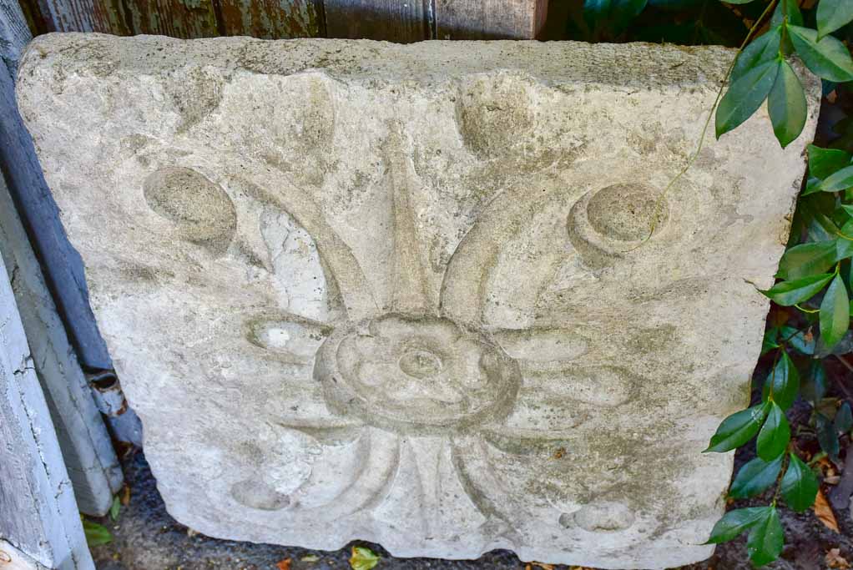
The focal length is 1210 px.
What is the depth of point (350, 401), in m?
1.00
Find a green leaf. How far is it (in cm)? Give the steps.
Position in the image: (786, 106)
Endpoints: (785, 62), (787, 145)
Apparent size = √((787 - 785)² + (145 - 62)²) = 83 px
Physical size ≈ 5.1 cm
Distance from the camera = focal length · physical size / apparent size = 1210 · 5.1 / 83 = 74.3 cm
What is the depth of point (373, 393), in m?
0.98
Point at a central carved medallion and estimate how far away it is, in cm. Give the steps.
Position in the image: (416, 374)
Endpoints: (315, 365), (518, 382)
Apparent size = √((518 - 315)² + (382 - 365)²) = 204 px
Physical size ≈ 16.1 cm
Distance from the camera = focal length · physical size / apparent size = 1210 · 16.1 / 204 = 95.5 cm
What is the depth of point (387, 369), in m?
0.96
